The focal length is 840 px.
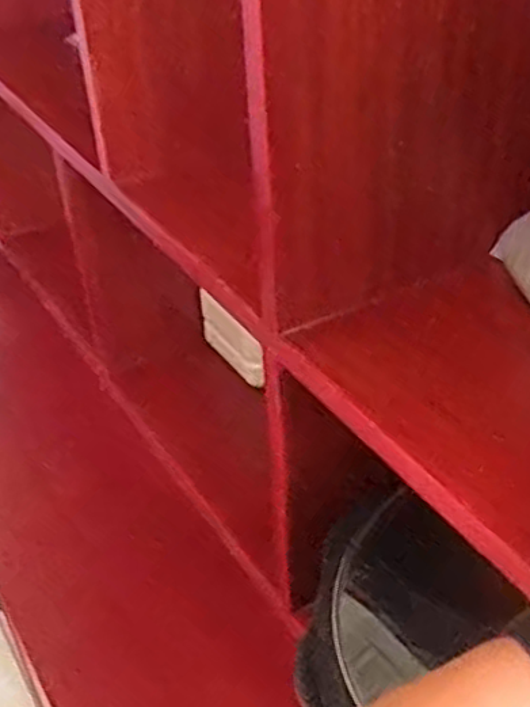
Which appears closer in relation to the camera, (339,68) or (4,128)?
(339,68)

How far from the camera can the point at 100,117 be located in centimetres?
77.0

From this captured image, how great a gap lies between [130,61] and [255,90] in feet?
0.991

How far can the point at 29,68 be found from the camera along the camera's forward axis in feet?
3.809

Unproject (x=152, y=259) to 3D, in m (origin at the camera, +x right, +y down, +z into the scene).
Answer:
(-0.131, -0.109, 1.027)

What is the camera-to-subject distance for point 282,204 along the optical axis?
1.796 feet

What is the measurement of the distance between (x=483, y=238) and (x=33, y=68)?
0.751 m

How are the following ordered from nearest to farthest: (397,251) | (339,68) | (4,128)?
(339,68) < (397,251) < (4,128)

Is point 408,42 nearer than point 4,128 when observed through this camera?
Yes

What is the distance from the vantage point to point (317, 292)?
1.936 ft

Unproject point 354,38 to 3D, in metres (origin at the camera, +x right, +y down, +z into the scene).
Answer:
(0.055, -0.188, 0.519)

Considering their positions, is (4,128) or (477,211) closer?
(477,211)

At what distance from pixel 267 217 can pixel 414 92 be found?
0.128m

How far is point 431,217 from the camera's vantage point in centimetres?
61.8

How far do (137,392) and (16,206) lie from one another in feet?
1.529

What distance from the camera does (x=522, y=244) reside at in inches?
23.20

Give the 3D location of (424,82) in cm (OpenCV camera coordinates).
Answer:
(10.6, -17.7, 55.9)

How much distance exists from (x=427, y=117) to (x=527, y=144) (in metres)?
0.099

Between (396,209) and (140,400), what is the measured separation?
1.998 ft

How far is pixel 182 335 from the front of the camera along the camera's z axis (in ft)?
3.633

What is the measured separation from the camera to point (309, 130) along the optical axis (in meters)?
0.536

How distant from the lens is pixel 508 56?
580 millimetres

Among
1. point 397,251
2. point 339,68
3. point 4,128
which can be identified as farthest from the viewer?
point 4,128
